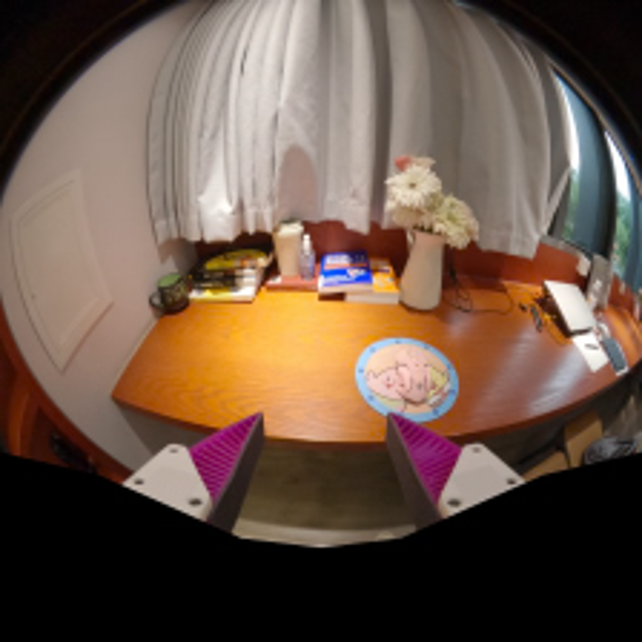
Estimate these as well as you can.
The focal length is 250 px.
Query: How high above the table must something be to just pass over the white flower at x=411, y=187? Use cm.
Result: 36
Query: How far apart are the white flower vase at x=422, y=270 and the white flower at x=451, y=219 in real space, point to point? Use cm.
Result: 17
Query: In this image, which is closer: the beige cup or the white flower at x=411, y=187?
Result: white flower
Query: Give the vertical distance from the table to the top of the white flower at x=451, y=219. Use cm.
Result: 30
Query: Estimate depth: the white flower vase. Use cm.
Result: 60
